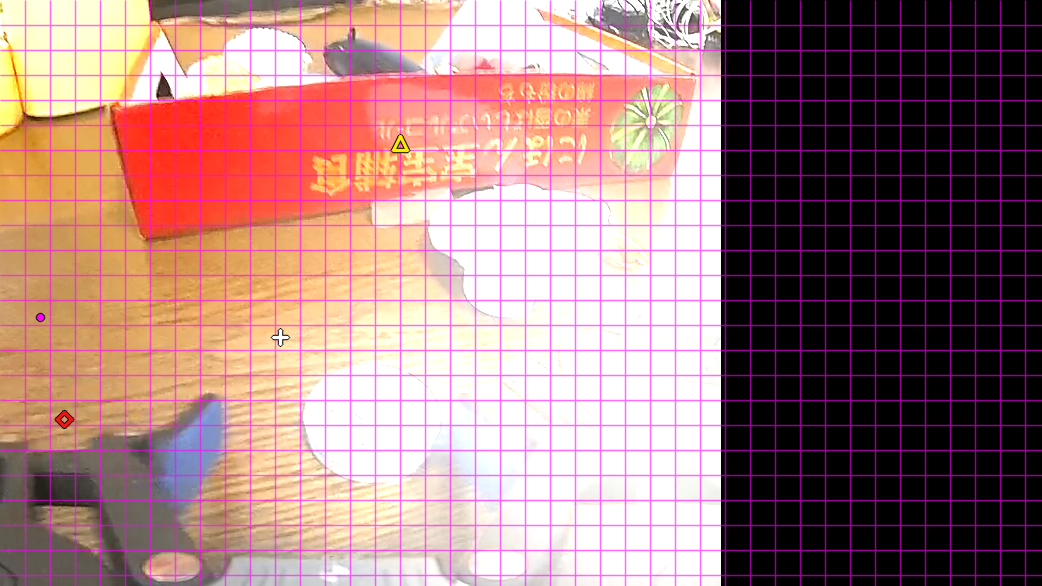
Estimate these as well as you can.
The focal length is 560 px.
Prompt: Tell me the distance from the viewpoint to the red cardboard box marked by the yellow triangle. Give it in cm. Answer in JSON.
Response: {"estimate_cm": 26.0}

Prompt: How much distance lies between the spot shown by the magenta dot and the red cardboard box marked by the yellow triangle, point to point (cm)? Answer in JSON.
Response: {"estimate_cm": 18.6}

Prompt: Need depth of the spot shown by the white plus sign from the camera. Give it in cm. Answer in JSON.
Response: {"estimate_cm": 20.9}

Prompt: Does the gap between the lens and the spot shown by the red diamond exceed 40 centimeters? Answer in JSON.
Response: {"estimate": false}

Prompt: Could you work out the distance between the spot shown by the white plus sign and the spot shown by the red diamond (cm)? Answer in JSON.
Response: {"estimate_cm": 8.7}

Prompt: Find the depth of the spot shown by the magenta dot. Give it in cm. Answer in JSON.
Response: {"estimate_cm": 21.6}

